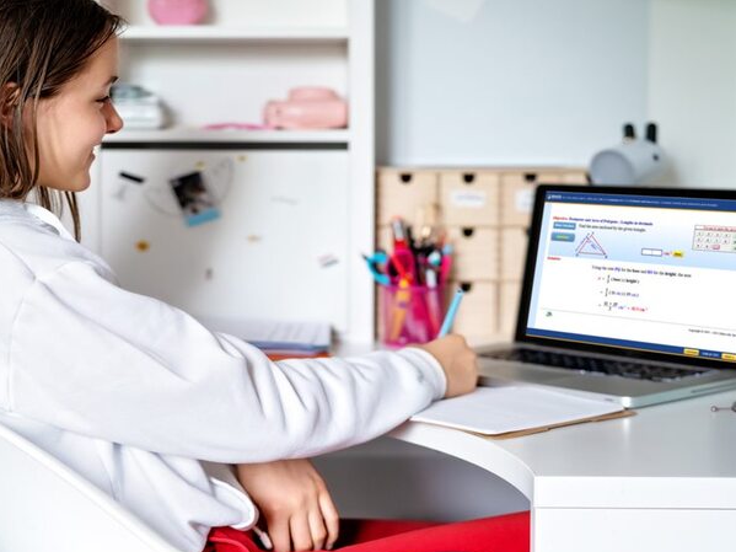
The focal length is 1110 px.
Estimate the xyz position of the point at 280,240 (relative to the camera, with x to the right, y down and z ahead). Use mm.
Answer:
(-159, -65, 2012)

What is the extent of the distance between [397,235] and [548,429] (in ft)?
2.56

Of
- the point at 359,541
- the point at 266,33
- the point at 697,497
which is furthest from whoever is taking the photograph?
the point at 266,33

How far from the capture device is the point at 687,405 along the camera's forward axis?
1.38 metres

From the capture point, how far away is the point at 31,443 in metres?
0.93

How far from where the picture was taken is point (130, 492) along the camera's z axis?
1.04 meters

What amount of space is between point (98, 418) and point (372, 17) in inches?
44.7

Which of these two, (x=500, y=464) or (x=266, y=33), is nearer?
(x=500, y=464)

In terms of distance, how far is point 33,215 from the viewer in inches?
43.4

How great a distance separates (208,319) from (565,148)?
76 centimetres

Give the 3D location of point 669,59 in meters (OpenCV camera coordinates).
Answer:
(0.58, -0.42, 2.15)

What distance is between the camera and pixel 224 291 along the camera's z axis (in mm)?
2018

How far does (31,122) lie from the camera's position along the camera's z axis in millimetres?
1113

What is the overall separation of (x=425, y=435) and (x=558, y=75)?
1109 mm

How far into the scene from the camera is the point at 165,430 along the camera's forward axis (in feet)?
3.28

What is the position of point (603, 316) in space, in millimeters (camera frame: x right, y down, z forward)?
(332, 57, 1581)

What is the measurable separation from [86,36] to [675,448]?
2.44 ft

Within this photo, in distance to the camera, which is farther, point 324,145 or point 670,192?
point 324,145

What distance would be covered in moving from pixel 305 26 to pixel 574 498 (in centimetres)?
120

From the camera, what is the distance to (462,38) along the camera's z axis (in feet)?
6.98

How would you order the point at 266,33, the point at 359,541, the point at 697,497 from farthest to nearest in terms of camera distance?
the point at 266,33
the point at 359,541
the point at 697,497

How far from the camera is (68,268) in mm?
982
